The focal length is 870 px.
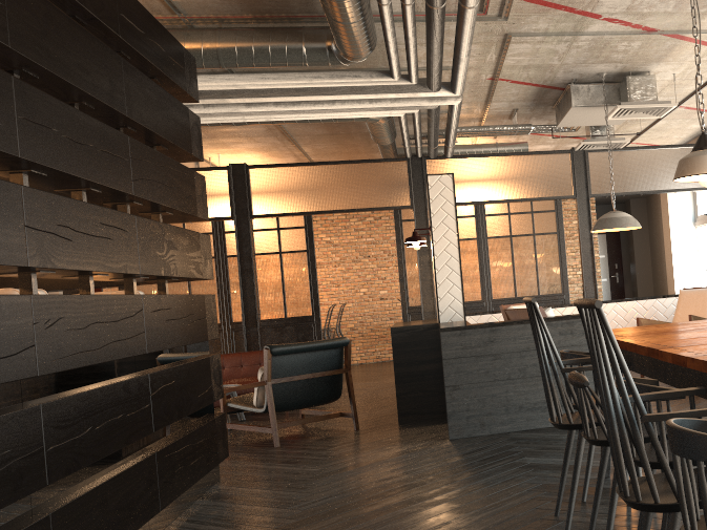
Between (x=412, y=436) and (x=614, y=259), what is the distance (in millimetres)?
11882

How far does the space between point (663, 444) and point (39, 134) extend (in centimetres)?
259

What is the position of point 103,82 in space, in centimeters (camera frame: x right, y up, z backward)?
(-106, 83, -456)

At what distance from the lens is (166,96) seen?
5591mm

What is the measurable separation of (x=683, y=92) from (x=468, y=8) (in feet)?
16.6

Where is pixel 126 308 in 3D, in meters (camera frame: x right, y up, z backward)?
(-0.98, -0.20, -4.57)

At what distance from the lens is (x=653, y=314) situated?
979 cm

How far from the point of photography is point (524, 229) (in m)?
11.7

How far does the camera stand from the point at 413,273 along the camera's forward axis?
1183cm

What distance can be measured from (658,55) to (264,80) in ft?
11.2

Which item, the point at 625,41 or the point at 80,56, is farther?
the point at 625,41

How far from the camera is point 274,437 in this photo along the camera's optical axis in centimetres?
733

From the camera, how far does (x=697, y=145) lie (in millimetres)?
4151

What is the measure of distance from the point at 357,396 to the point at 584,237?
3265 millimetres

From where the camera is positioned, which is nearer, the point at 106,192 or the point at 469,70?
the point at 106,192

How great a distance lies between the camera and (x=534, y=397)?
21.2 ft

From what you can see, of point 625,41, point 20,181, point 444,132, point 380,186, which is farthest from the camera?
point 380,186

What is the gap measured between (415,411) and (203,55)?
3.25m

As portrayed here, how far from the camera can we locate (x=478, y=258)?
38.5 ft

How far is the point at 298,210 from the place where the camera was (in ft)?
35.8

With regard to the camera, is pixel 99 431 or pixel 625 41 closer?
pixel 99 431

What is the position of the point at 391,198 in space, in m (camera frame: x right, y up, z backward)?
(0.45, 0.79, -10.83)

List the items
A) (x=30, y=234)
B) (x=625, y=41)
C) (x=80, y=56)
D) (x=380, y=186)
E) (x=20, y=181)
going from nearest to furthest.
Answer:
(x=30, y=234)
(x=20, y=181)
(x=80, y=56)
(x=625, y=41)
(x=380, y=186)
